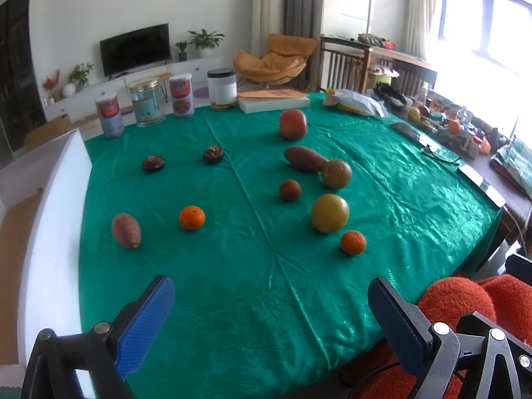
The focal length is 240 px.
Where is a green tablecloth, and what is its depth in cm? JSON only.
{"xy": [235, 301], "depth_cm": 23.3}
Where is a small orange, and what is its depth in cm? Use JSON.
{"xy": [353, 242], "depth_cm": 27.0}
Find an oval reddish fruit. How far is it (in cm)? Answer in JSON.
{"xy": [125, 230], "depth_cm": 25.6}
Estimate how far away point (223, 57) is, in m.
2.496
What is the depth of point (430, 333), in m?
0.063
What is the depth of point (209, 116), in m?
0.591
